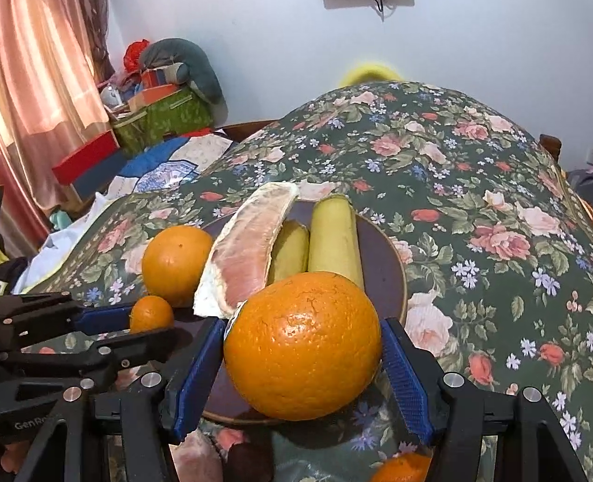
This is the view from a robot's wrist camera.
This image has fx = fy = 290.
(1) How far is the large orange at [303, 343] to the point at [319, 396]?
[A] 16 centimetres
[B] 2 centimetres
[C] 8 centimetres
[D] 4 centimetres
Solution: B
(2) Depth estimate for the large orange at [303, 343], please.
[A] 6 centimetres
[B] 2 centimetres
[C] 4 centimetres
[D] 10 centimetres
Solution: D
(3) Which is farther from the spot the photo was taken from, the point at [396, 170] or the point at [427, 228]?
[A] the point at [396, 170]
[B] the point at [427, 228]
Solution: A
(4) Tell me how far into the scene the point at [126, 318] sits, measured from the camera.
[A] 31 centimetres
[B] 16 centimetres
Solution: B
(5) Which is the more distant of the point at [319, 396] and the point at [231, 86]?
[A] the point at [319, 396]
[B] the point at [231, 86]
Solution: B
